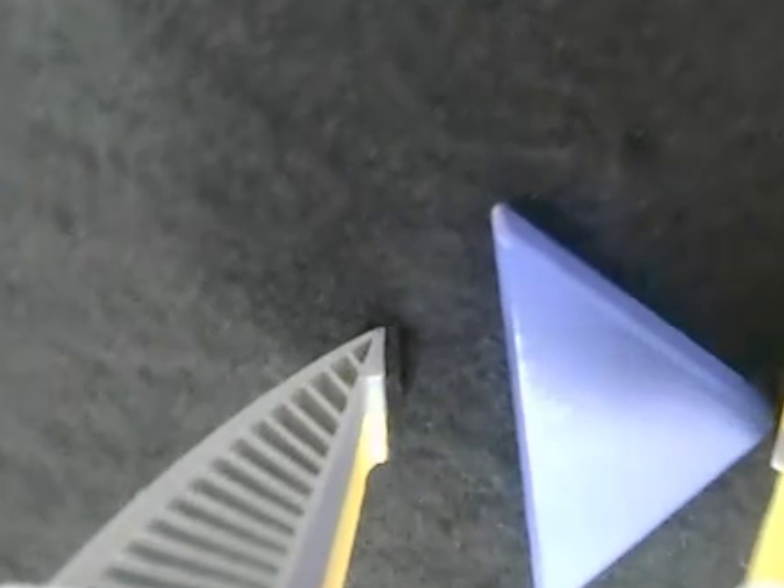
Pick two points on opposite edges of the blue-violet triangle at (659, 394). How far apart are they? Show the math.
True span ≈ 3.3 cm
Edges: (514, 412), (752, 384)
Apparent span = √((752 − 514)² + (412 − 384)²) = 240 px
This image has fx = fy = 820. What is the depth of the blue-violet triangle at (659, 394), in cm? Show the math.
Depth = focal length × true span ÷ apparent span = 820 × 3.3 ÷ 240 = 11.3 cm
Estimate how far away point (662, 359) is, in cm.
10.9
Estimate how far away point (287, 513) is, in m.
0.090
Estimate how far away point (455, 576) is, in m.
0.131
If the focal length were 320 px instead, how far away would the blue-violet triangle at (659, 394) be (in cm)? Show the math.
Depth = focal length × true span ÷ apparent span = 320 × 3.3 ÷ 240 = 4.4 cm
